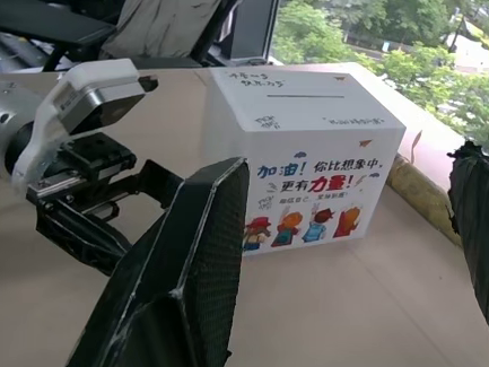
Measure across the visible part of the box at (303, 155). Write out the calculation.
Physical size ≈ 20.7 cm
Edges: (303, 71), (303, 246)
Size in pixels = 246 - 71 = 175 px
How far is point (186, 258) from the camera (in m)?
0.06
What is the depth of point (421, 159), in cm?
65.2
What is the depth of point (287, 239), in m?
0.49
